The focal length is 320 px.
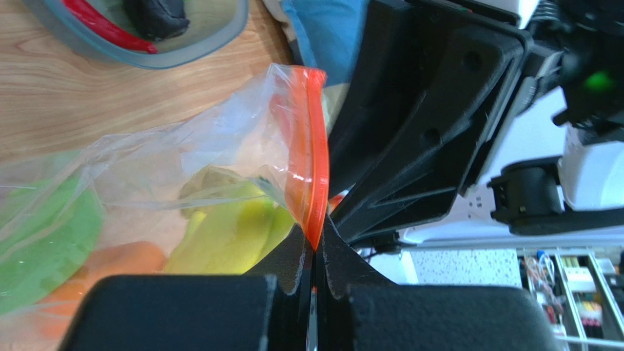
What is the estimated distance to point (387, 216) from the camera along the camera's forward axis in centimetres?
17.4

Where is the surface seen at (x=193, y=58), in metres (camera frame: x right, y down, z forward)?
(-0.124, -0.121, 0.316)

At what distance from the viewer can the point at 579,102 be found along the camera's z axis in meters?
0.19

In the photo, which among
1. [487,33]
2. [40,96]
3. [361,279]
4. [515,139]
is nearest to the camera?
[361,279]

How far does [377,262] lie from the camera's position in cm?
83.0

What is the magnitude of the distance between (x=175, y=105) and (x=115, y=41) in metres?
0.10

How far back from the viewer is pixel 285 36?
61.8cm

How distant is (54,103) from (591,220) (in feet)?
1.85

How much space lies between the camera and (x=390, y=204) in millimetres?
164

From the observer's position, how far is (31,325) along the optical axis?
0.796 feet

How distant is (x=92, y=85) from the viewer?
1.007ft

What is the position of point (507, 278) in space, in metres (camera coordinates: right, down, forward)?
(1.523, 0.794, 2.503)

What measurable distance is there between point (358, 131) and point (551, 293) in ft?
16.13

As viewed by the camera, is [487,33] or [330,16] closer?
[487,33]

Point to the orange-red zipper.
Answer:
[317, 146]

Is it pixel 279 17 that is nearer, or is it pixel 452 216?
pixel 452 216

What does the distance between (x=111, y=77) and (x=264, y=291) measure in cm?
37.5

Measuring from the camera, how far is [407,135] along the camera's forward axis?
0.460 feet
